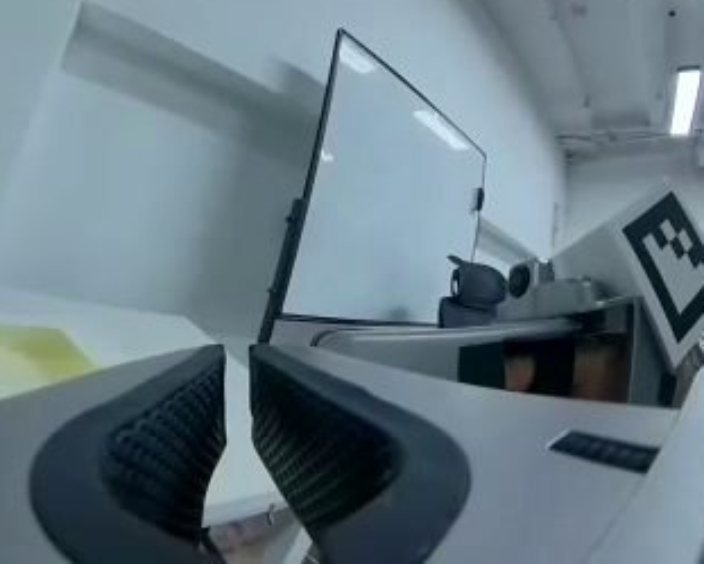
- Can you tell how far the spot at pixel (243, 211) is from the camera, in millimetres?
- 1100 mm
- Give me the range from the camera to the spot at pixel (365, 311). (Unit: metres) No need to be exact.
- 1.22 m
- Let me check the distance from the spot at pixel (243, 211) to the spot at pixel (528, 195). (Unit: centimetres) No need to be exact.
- 294 cm
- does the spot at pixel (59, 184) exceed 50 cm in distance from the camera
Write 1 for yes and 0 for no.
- 1
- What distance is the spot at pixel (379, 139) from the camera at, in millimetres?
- 1110 mm
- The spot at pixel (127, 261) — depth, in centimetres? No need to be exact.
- 84 cm
